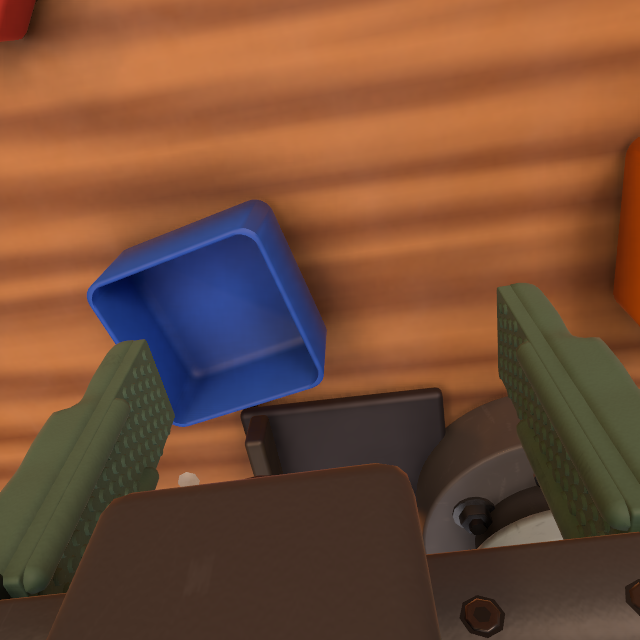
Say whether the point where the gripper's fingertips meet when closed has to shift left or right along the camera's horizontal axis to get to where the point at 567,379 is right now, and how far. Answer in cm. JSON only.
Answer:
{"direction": "right", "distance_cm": 4.7}

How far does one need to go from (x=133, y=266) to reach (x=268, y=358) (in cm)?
10.3

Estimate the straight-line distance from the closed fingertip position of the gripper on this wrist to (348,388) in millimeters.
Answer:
204

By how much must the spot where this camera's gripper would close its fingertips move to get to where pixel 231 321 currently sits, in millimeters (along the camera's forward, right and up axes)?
(177, -54, 9)

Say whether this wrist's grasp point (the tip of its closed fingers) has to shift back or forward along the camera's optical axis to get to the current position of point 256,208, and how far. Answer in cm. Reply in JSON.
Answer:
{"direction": "forward", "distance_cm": 12.7}

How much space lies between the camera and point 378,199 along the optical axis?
0.299m

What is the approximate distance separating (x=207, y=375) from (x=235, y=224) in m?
0.122

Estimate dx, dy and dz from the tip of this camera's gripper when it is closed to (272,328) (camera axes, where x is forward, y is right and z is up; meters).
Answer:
(0.179, -0.030, 0.005)

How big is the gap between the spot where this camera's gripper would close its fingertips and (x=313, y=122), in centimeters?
16.5

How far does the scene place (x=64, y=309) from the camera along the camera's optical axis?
1.115 feet

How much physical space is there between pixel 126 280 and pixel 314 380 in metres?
0.120

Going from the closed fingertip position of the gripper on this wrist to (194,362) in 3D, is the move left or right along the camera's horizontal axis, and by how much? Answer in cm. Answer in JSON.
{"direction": "left", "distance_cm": 7.9}

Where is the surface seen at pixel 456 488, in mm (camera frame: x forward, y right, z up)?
(331, 80, -99)

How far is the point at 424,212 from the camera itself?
0.988 feet

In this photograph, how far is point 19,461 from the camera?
402mm

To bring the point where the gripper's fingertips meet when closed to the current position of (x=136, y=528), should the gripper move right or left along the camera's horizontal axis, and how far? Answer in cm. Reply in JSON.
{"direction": "left", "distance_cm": 1.8}

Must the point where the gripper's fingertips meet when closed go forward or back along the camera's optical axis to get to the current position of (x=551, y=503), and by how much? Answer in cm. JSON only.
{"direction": "back", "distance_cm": 4.4}

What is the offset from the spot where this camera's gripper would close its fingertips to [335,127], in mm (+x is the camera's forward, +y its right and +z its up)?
(124, 6, 106)

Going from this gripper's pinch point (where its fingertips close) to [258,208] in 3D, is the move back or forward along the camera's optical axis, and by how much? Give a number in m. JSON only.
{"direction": "forward", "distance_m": 0.128}

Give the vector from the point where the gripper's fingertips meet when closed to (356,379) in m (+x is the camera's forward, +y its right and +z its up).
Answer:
(0.197, 0.022, -0.028)
